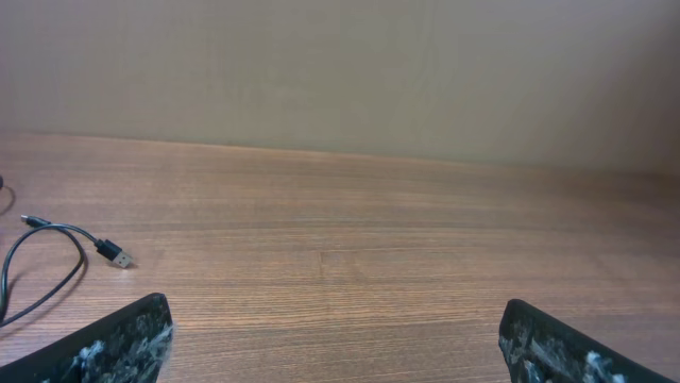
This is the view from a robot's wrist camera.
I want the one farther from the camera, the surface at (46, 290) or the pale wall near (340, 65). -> That would be the pale wall near (340, 65).
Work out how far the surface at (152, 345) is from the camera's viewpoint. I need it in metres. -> Estimated at 0.09 metres.
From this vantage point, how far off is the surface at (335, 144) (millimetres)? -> About 642 millimetres.
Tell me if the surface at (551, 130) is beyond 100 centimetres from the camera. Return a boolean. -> false
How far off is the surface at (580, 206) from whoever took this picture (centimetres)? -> It's 60 centimetres away.
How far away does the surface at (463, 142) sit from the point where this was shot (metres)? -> 0.69 metres, roughly.
